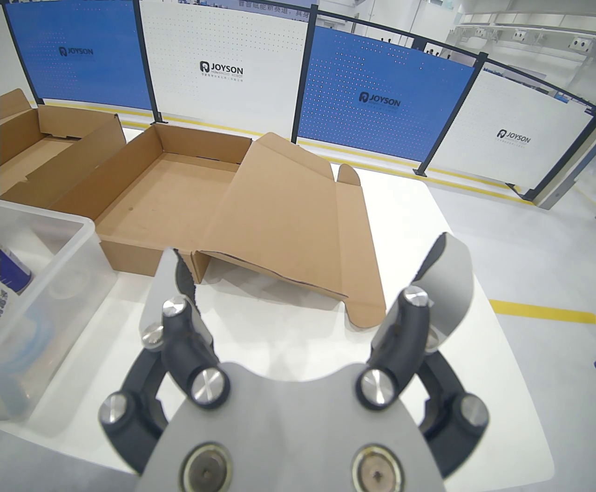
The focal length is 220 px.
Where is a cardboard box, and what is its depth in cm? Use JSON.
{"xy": [278, 215], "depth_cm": 34.5}
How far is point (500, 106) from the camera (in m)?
1.931
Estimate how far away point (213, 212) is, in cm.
39.4
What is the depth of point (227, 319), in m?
0.274
